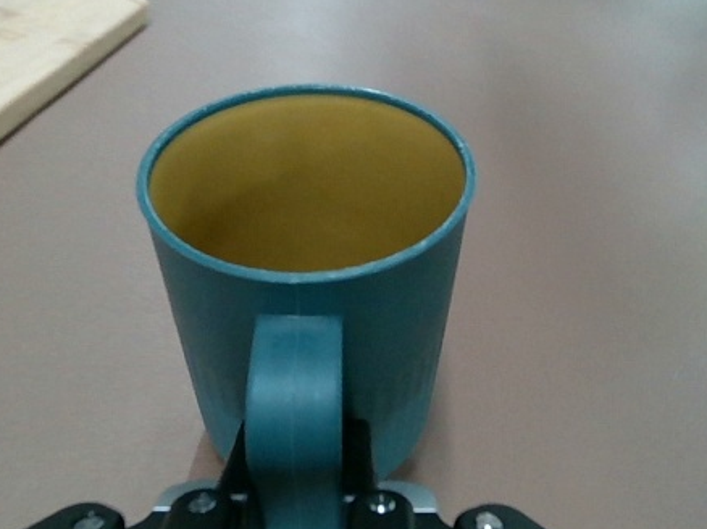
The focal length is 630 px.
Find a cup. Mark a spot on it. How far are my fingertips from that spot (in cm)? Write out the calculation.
Where the fingertips would meet: pixel (304, 456), depth ≈ 16.4 cm
Cup: pixel (304, 205), depth ≈ 19.7 cm
Forward = object depth - fingertip depth = 19.7 - 16.4 = 3.3 cm
Right of the fingertips ≈ -0.2 cm
Down from the fingertips ≈ -6.7 cm
Distance = √(forward² + right² + down²) = √(3.3² + (-0.2)² + (-6.7)²) = 7.5 cm
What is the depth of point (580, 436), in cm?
24.0
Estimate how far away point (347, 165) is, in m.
0.190
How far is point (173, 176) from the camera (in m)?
0.159
